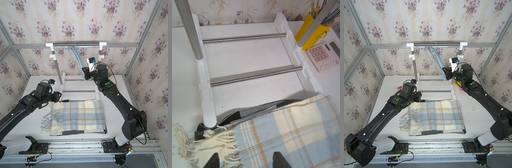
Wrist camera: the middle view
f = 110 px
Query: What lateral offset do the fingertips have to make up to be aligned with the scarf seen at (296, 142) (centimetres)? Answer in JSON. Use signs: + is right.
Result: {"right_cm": 14.2}
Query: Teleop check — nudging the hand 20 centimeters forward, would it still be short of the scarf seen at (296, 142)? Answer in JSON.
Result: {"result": false}
